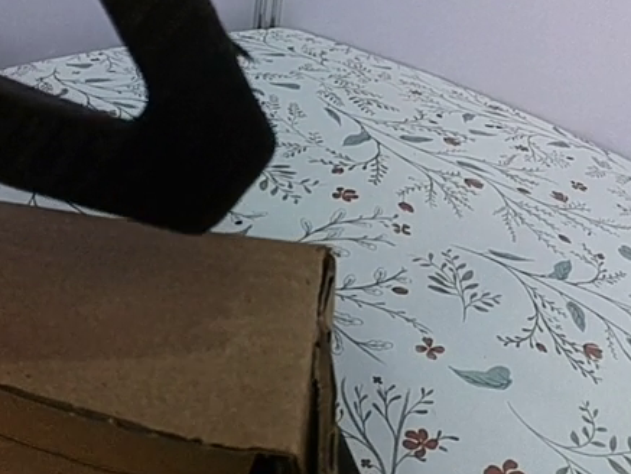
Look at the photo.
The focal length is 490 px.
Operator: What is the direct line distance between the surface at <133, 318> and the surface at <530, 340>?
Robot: Around 19.9 cm
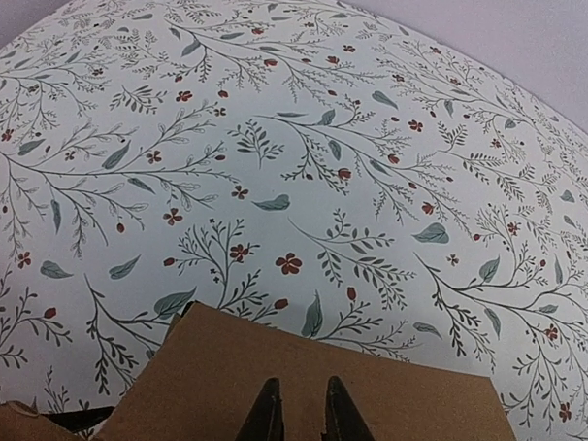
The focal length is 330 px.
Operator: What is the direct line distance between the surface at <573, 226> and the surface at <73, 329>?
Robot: Around 48.7 cm
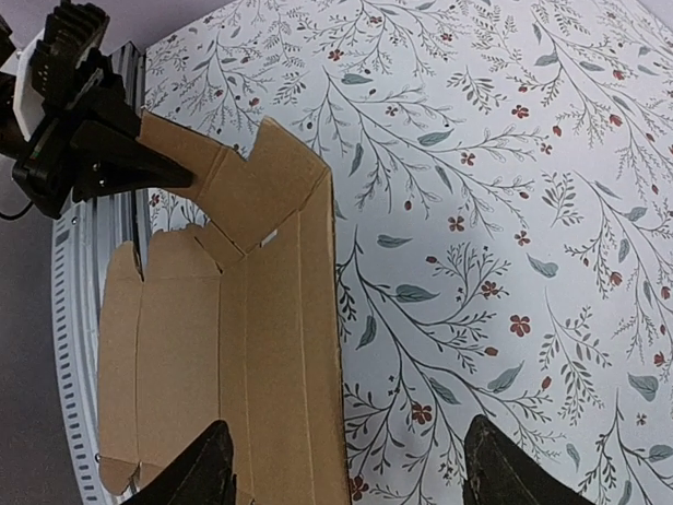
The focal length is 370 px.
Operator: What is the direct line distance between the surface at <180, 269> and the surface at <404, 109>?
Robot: Around 25.0 cm
